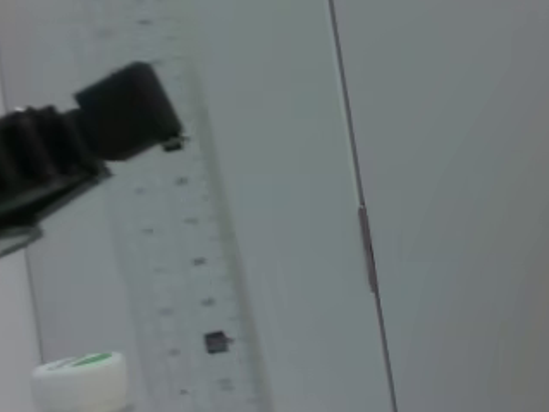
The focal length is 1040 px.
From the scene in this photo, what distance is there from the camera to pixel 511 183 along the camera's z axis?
20.04 inches

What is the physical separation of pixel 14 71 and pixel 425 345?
45.8 centimetres

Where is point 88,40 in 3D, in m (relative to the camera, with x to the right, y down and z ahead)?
(-0.138, -0.123, 0.772)

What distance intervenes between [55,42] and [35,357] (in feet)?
0.876

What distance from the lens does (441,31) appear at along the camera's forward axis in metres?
0.526

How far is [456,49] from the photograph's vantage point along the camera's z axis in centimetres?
52.2

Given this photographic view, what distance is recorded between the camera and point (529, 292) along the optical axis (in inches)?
20.09

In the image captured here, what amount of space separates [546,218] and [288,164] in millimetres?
179

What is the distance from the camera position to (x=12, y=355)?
874 mm

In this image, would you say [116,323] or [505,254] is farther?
[116,323]

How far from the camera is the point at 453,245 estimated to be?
1.773ft

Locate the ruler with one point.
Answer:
[171,249]

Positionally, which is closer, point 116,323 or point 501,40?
point 501,40

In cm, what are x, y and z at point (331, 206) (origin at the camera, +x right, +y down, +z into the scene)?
(3.3, 0.0, 60.1)

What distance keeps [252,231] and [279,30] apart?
0.424 feet

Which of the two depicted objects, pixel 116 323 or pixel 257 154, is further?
pixel 116 323

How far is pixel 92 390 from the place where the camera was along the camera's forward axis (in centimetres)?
35.1

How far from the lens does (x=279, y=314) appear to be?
64.8 cm
